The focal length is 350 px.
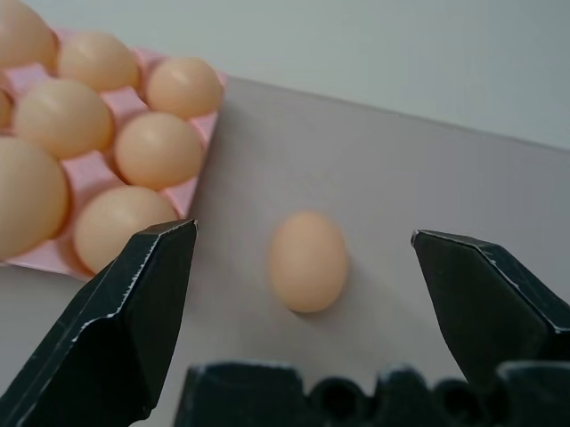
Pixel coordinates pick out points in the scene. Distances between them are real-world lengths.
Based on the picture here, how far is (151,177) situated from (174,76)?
2.50 inches

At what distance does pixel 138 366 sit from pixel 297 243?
0.351 feet

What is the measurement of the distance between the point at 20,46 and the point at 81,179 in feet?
0.276

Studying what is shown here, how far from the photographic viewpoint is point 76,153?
6.40 inches

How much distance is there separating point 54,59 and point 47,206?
100 millimetres

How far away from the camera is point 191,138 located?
178mm

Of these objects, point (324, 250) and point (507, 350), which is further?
point (324, 250)

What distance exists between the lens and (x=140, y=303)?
6.0 centimetres

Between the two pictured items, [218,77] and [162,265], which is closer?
[162,265]

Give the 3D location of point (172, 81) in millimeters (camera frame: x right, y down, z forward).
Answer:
(-59, -73, 191)

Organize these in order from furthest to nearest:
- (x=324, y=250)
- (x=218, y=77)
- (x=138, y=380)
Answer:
(x=218, y=77)
(x=324, y=250)
(x=138, y=380)

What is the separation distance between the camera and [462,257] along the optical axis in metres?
0.077

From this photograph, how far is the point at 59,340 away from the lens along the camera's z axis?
54 millimetres

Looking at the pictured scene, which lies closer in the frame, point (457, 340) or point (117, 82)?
point (457, 340)

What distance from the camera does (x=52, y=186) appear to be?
0.483 feet

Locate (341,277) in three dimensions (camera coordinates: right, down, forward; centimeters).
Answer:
(2.8, 2.9, 16.1)

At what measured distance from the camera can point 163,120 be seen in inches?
6.87

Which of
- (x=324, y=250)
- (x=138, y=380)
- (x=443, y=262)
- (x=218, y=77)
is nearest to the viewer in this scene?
(x=138, y=380)

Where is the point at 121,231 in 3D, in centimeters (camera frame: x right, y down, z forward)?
(-6.6, 0.7, 14.4)

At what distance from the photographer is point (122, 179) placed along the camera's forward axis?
0.561 ft

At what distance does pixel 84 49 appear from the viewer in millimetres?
181

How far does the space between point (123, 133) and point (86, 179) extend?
31 millimetres

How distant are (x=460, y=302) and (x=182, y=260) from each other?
0.065m
